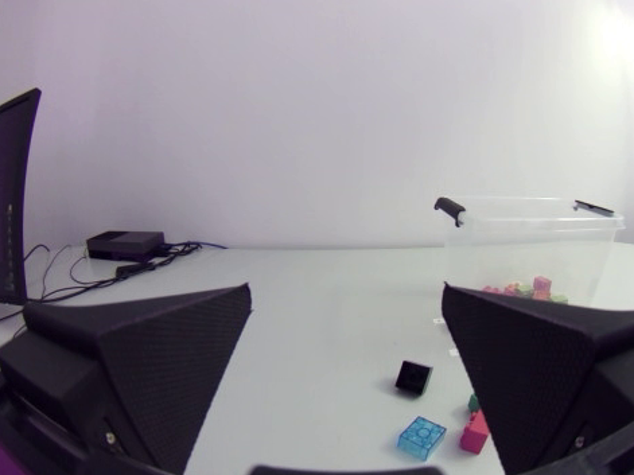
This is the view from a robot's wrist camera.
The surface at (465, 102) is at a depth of 686 mm.
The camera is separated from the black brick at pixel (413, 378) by 294 mm.
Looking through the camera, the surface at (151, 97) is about 754 mm away.
